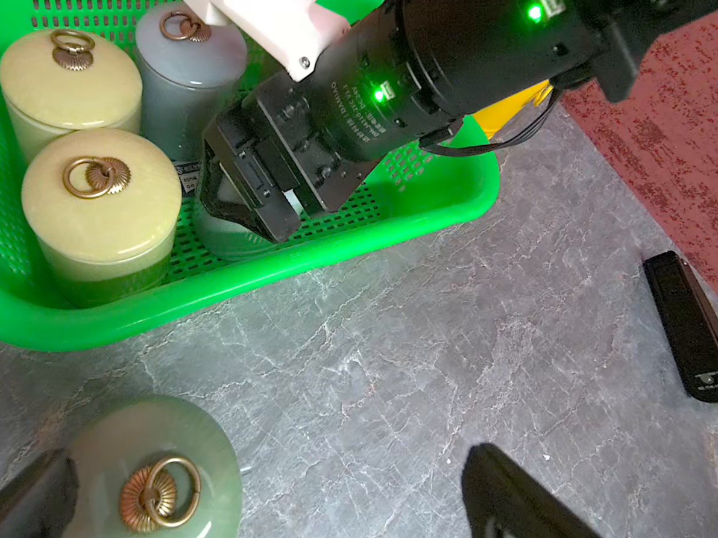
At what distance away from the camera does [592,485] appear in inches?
15.57

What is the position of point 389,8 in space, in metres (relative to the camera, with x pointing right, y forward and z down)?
(0.011, 0.163, -0.098)

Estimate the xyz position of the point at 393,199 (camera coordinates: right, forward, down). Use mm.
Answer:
(29, 407, -65)

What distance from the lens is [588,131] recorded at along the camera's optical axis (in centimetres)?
72.1

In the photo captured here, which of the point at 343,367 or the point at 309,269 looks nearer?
the point at 309,269

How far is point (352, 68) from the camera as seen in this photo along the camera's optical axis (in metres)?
0.171

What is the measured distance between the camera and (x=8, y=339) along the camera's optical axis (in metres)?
0.144

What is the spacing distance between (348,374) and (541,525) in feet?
0.812

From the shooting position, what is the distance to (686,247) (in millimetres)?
684

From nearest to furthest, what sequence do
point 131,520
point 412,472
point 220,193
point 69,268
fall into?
point 131,520 → point 69,268 → point 220,193 → point 412,472

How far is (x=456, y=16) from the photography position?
141mm

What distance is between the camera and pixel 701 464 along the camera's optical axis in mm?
470

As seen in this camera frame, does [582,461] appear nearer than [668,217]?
Yes

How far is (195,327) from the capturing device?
27.7 centimetres

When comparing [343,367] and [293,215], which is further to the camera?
[343,367]

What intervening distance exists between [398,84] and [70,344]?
0.170 m

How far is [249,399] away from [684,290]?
1.618 feet

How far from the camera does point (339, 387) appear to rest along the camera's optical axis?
1.034 ft

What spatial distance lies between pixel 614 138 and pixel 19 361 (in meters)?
0.792

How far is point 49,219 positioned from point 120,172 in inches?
1.61

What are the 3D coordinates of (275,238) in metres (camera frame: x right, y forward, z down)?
(-0.045, 0.208, -0.015)

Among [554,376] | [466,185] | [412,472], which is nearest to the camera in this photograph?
[412,472]

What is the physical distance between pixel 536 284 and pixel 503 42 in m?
0.366
